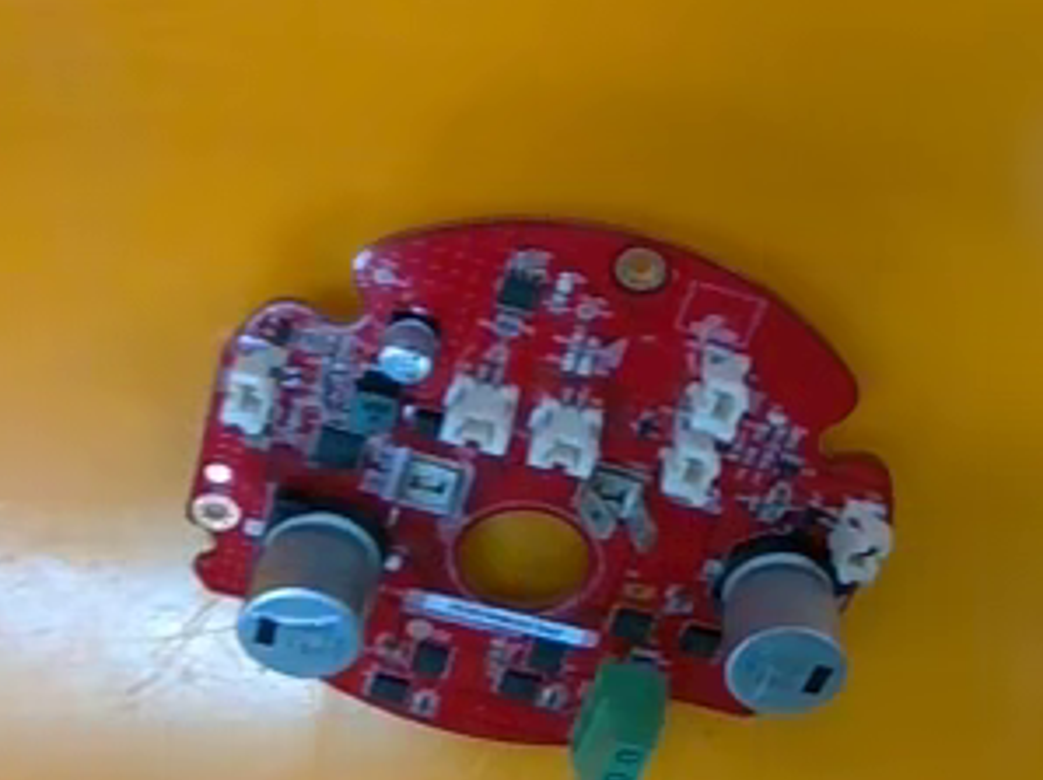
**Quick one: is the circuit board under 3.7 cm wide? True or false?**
False

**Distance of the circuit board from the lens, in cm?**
18.4 cm

